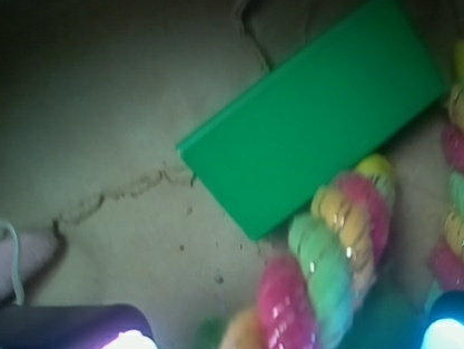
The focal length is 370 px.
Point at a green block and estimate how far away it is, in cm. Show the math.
Position in the image: (335, 100)
Edges: (213, 196), (416, 37)
Apparent size = sqrt((416 - 213)**2 + (196 - 37)**2) = 258 px
True size ~ 6.1 cm
Depth = focal length * true size / apparent size = 370 * 6.1 / 258 = 8.7 cm
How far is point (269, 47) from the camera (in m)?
0.101
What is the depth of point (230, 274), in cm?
10.8
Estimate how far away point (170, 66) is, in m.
0.109
